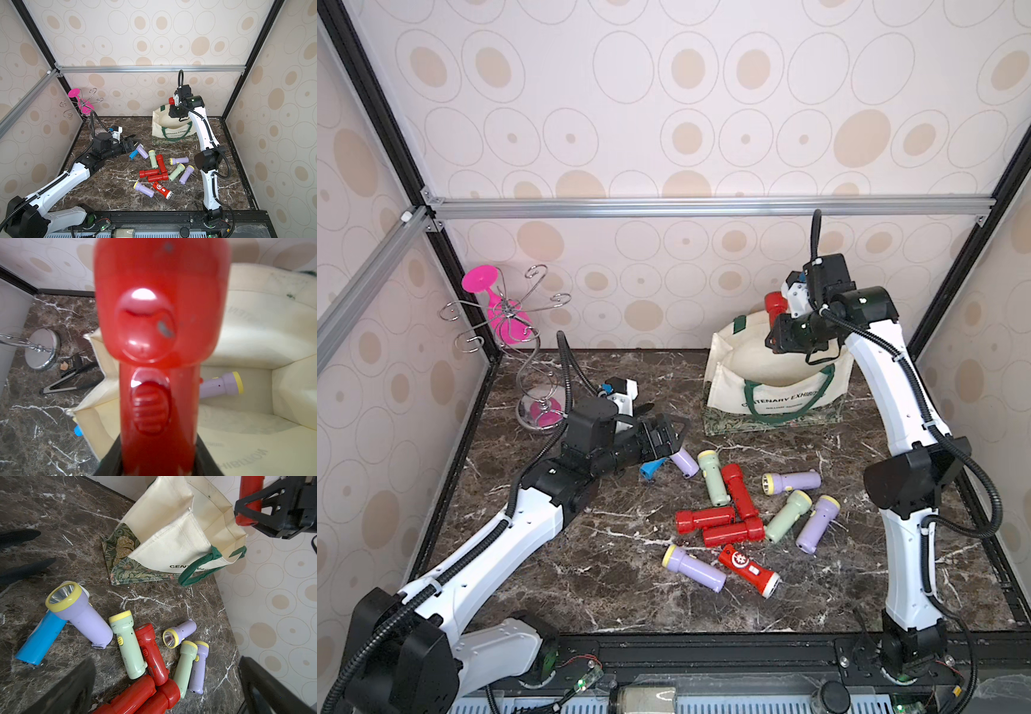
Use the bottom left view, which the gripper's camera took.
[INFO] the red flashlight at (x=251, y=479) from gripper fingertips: 292 millimeters
